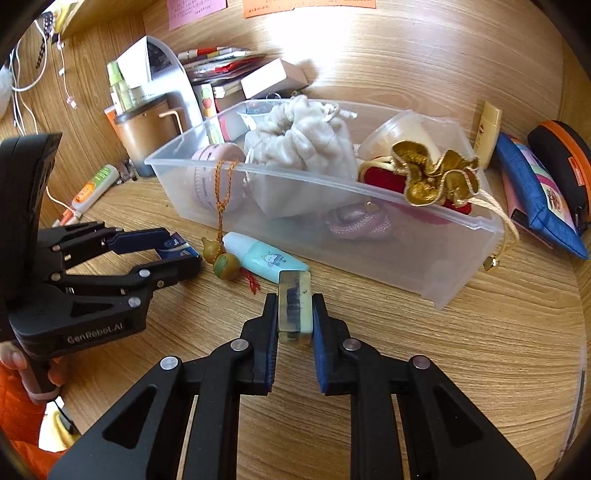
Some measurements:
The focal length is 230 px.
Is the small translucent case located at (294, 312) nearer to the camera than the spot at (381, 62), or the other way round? the small translucent case located at (294, 312)
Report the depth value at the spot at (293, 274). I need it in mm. 116 mm
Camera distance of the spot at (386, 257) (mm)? 123 mm
